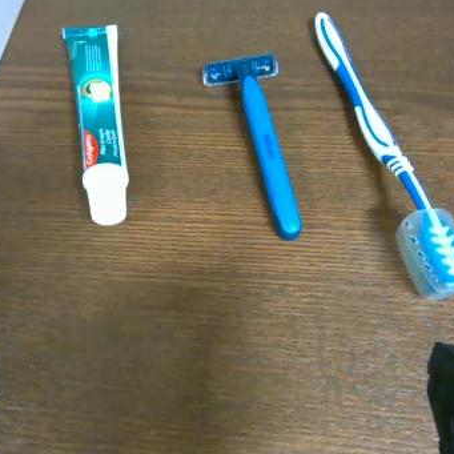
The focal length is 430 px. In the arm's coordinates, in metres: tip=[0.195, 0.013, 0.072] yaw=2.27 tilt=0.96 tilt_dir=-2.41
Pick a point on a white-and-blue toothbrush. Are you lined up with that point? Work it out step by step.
White-and-blue toothbrush: pixel (433, 248)
Where the gripper would land if it went straight down: (208, 412)
Error right in the picture ≈ 0.091 m
Error up in the picture ≈ 0.060 m
Picture right, in the arm's axes = (cos(yaw), sin(yaw)) = (cos(2.27), sin(2.27)) = (-0.644, 0.765)
Picture up, in the arm's axes = (-sin(yaw), cos(yaw)) = (-0.765, -0.644)
Move = error right × picture right + error up × picture up = 0.091 × (-0.644, 0.765) + 0.060 × (-0.765, -0.644) = (-0.105, 0.031) m
New position = tip + move = (0.195, 0.013) + (-0.105, 0.031) = (0.090, 0.044) m
Distance to move = √((-0.105)² + 0.031²) = 0.109 m
Lined up (within 0.02 m)? 0.109 ≥ 0.02, so no
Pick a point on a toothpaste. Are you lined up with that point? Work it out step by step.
Toothpaste: pixel (92, 40)
Where the gripper would land if it went straight down: (208, 412)
Error right in the picture ≈ -0.072 m
Error up in the picture ≈ 0.205 m
Picture right, in the arm's axes = (cos(yaw), sin(yaw)) = (cos(2.27), sin(2.27)) = (-0.644, 0.765)
Picture up, in the arm's axes = (-sin(yaw), cos(yaw)) = (-0.765, -0.644)
Move = error right × picture right + error up × picture up = -0.072 × (-0.644, 0.765) + 0.205 × (-0.765, -0.644) = (-0.110, -0.187) m
New position = tip + move = (0.195, 0.013) + (-0.110, -0.187) = (0.085, -0.174) m
Distance to move = √((-0.110)² + (-0.187)²) = 0.217 m
Lined up (within 0.02 m)? 0.217 ≥ 0.02, so no
